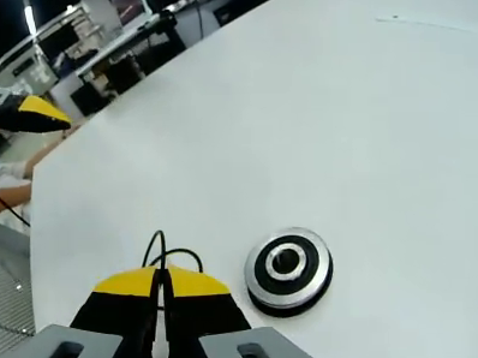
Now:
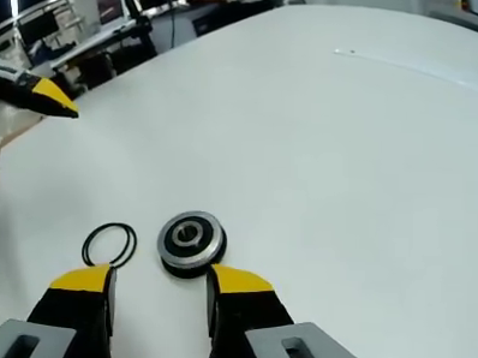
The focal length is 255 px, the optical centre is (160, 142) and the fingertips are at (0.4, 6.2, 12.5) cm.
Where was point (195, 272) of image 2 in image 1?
[293, 311]
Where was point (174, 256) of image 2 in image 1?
[269, 293]
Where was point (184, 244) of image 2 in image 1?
[282, 277]
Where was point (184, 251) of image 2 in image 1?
[282, 286]
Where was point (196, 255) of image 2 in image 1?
[299, 291]
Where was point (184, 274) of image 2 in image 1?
[278, 312]
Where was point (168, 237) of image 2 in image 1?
[260, 266]
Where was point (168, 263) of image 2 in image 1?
[260, 300]
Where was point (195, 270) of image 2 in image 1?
[294, 310]
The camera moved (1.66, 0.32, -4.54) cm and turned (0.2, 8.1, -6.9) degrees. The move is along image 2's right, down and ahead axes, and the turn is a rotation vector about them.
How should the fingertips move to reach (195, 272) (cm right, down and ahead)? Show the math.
Same point in image 1: (293, 311)
Lens distortion: too large to triangulate
Depth ≈ 13.6 cm
Right of the camera ≈ 2.0 cm
Down from the camera ≈ 7.7 cm
Offset = (right, down, depth) − fingertips = (2.0, 7.7, 13.6) − (0.4, 6.2, 12.5) = (1.6, 1.5, 1.1) cm
Between the fingers? maybe
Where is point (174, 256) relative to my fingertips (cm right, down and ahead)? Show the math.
Same point in image 1: (269, 293)
Lens distortion: too large to triangulate
Depth ≈ 13.9 cm
Right of the camera ≈ 0.8 cm
Down from the camera ≈ 6.7 cm
Offset = (right, down, depth) − fingertips = (0.8, 6.7, 13.9) − (0.4, 6.2, 12.5) = (0.4, 0.5, 1.4) cm
Between the fingers? maybe
